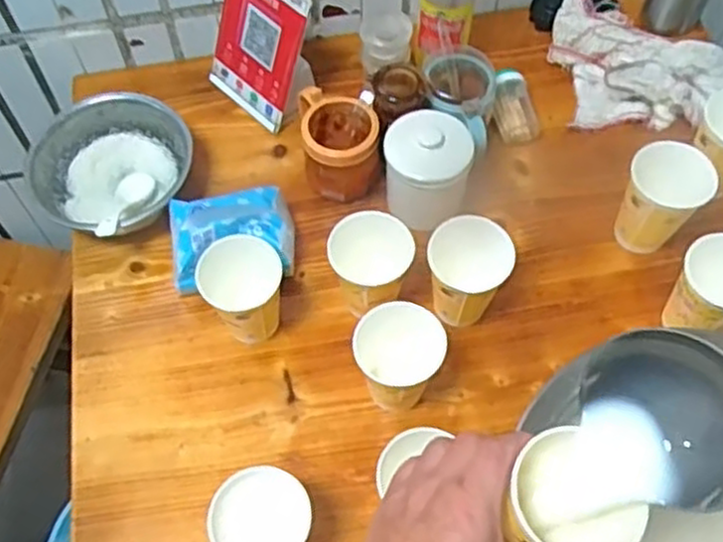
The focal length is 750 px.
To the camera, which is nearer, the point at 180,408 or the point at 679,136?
the point at 180,408

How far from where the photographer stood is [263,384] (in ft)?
2.435

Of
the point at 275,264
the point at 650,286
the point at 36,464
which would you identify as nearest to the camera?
the point at 275,264

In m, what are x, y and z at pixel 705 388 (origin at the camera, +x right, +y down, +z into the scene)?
(0.172, 0.059, 0.385)

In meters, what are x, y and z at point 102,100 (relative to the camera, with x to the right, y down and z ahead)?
(-0.296, -0.195, 0.845)

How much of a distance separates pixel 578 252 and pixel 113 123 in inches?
21.44

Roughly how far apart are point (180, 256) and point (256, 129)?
0.770 ft

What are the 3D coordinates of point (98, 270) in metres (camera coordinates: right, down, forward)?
(-0.285, -0.001, 0.802)

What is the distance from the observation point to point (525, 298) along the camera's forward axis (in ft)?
2.581

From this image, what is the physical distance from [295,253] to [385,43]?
0.248 meters

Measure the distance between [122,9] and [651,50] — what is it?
62.4cm

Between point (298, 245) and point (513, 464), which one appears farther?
point (298, 245)

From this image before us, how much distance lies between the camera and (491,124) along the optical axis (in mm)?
863

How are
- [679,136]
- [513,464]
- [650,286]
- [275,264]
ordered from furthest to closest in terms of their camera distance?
[679,136] > [650,286] > [275,264] > [513,464]

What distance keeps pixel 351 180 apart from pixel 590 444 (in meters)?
0.450

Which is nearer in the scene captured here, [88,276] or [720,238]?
[720,238]

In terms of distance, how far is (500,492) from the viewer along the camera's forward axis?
427 millimetres

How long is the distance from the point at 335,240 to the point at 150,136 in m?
0.306

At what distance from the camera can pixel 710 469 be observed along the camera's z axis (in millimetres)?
385

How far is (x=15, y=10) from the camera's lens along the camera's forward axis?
2.798ft

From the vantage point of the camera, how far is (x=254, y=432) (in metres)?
0.718

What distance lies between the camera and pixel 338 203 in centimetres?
82.7

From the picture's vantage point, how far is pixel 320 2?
3.011 feet
